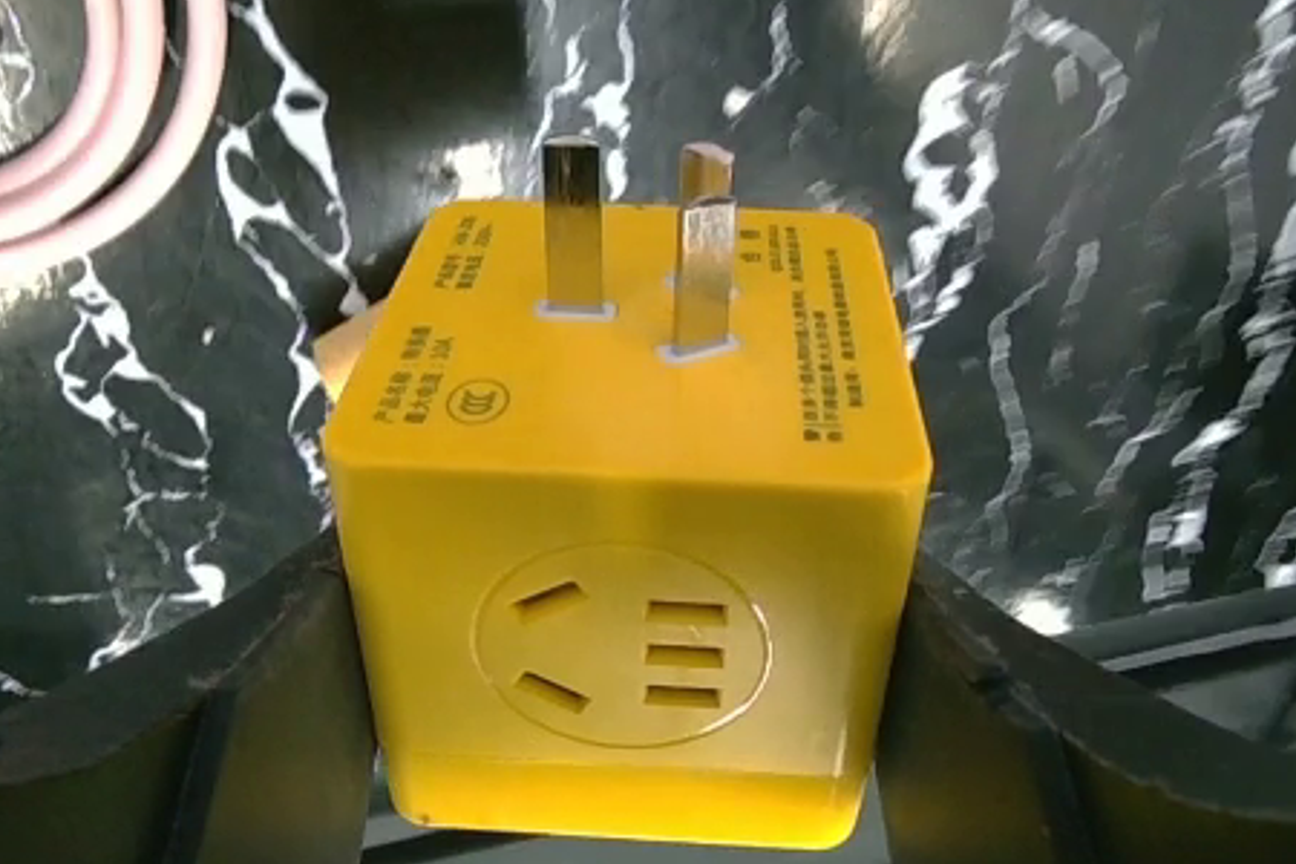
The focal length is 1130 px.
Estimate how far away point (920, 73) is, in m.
0.27
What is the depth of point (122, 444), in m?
0.26
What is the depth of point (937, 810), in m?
0.11
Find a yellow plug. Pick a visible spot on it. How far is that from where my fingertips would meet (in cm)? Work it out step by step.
Where the fingertips would meet: at (632, 548), depth ≈ 14.9 cm
Yellow plug: at (626, 442), depth ≈ 10.8 cm
Ahead = object depth - fingertip depth = 10.8 - 14.9 = -4.1 cm
Right of the fingertips ≈ 0.0 cm
Down from the fingertips ≈ -1.5 cm
Straight-line distance = √(ahead² + right² + down²) = √((-4.1)² + 0.0² + (-1.5)²) = 4.4 cm
